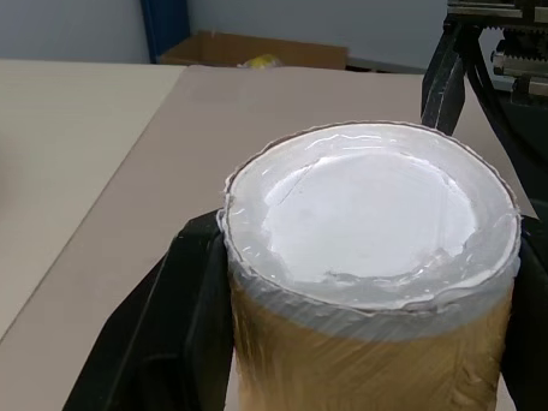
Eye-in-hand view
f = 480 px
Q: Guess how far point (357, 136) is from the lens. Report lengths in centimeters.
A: Approximately 9.4 centimeters
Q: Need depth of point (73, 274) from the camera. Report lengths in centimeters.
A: Approximately 36.0 centimeters
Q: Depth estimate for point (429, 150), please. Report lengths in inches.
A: Approximately 3.5 inches
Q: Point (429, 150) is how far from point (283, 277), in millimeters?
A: Approximately 41 millimeters
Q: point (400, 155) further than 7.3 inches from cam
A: No
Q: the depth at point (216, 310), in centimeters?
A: Approximately 7.3 centimeters
